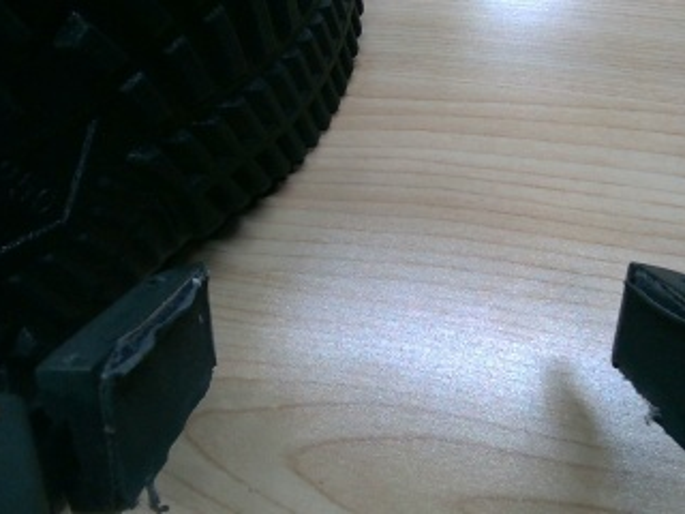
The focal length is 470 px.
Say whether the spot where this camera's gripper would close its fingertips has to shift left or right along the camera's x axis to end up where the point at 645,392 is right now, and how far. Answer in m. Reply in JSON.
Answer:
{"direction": "right", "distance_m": 0.039}

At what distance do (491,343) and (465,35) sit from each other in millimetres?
125

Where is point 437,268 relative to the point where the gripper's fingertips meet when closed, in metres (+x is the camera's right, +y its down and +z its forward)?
(0.011, -0.003, 0.019)

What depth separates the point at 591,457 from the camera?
4.03 inches

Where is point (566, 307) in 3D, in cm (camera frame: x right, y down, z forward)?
(6.0, 1.3, 12.0)

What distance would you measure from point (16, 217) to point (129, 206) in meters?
0.023

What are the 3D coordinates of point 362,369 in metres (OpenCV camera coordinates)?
(0.005, 0.029, 0.120)

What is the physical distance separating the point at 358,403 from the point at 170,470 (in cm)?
4.8

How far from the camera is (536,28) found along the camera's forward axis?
17.6 centimetres

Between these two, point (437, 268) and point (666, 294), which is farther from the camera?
point (437, 268)

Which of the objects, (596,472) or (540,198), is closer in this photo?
(596,472)

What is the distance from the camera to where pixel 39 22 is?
0.083 meters

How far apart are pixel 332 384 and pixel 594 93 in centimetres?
13.2

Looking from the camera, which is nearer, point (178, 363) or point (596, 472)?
point (178, 363)

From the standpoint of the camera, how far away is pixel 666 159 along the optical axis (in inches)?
5.47

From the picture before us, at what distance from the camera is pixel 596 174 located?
140 mm

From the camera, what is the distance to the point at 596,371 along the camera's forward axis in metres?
0.111

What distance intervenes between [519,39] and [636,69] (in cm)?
4.4

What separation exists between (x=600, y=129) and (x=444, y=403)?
0.344 ft

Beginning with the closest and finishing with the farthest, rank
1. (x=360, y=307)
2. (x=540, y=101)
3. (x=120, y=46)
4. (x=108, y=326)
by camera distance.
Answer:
(x=108, y=326) < (x=120, y=46) < (x=360, y=307) < (x=540, y=101)

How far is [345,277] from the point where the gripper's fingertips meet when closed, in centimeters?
2.7

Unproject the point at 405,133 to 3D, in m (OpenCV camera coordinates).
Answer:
(0.022, -0.042, 0.158)

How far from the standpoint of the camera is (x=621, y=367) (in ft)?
0.284

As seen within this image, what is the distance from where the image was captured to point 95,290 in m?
0.094

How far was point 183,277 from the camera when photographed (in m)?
0.086

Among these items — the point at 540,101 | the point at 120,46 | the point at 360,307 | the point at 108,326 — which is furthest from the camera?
the point at 540,101

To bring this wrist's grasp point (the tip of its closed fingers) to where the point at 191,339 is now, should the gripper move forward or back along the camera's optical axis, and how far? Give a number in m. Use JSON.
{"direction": "back", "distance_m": 0.029}
